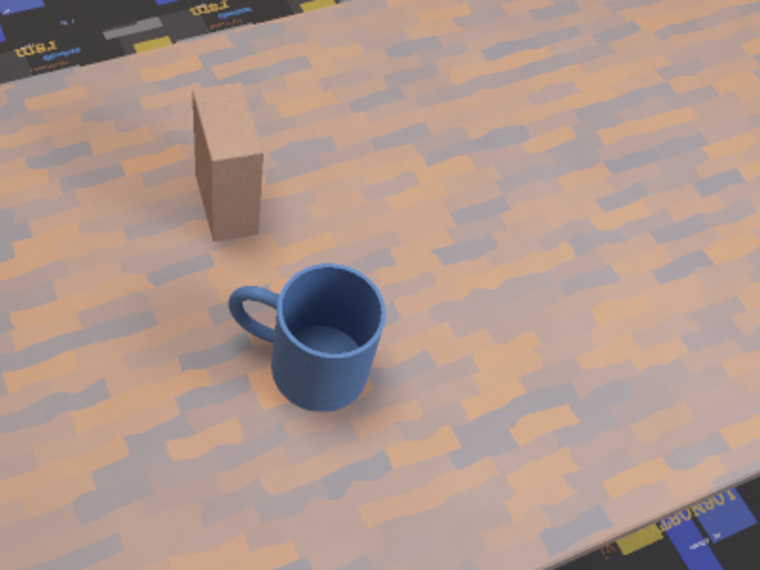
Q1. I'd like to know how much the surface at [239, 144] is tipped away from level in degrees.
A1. approx. 1°

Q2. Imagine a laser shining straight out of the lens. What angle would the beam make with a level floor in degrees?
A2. approx. 57°

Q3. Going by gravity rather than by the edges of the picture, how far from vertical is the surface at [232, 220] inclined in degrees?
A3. approx. 0°

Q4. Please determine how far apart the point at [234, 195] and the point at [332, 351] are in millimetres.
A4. approx. 134 mm

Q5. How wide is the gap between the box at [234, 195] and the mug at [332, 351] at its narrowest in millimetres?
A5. approx. 78 mm

